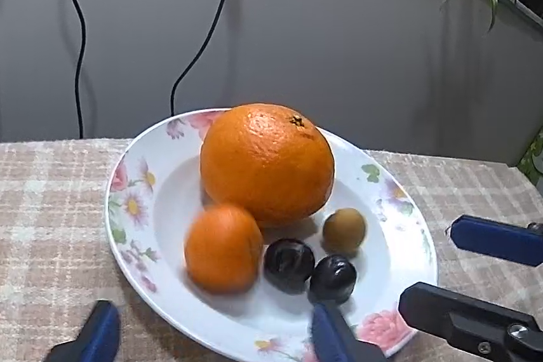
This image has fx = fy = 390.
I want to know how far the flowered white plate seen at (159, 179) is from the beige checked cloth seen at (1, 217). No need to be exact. around 9 centimeters
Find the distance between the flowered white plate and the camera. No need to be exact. around 21 centimeters
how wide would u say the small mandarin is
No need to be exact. around 3 centimeters
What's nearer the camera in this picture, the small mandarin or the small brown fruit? the small mandarin
